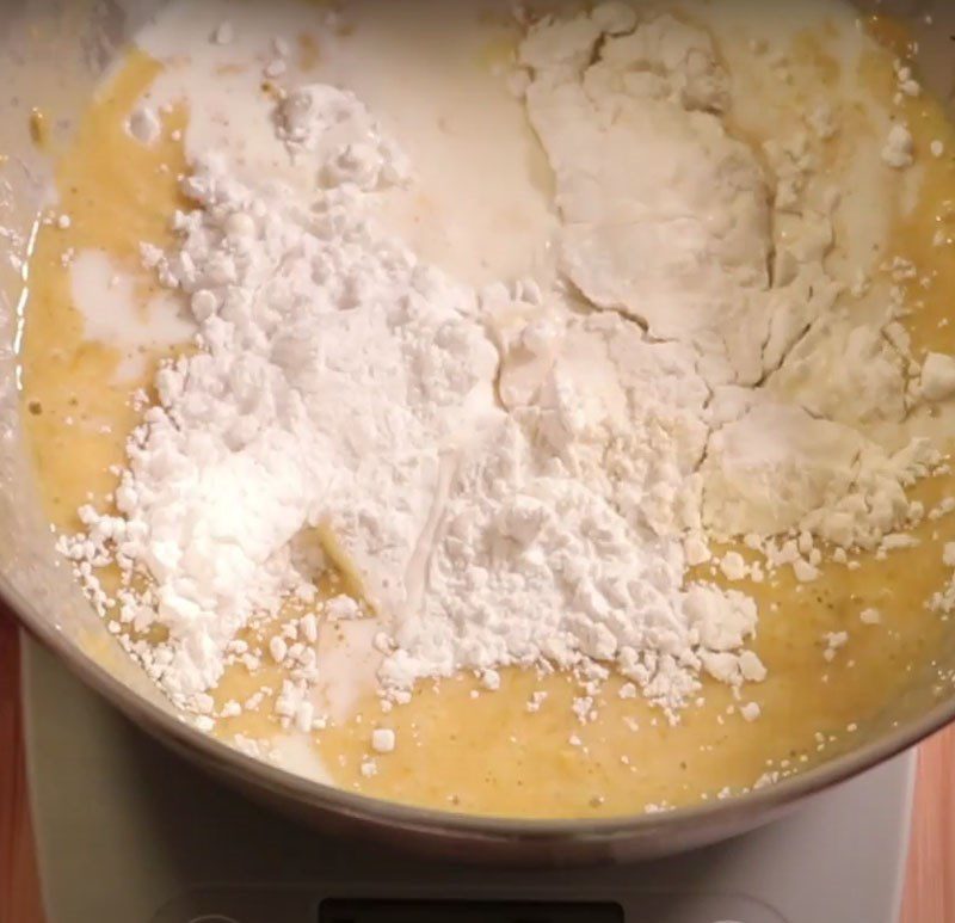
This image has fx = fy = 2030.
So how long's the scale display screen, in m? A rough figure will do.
0.06 m
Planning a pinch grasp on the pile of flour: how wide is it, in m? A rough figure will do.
0.19 m
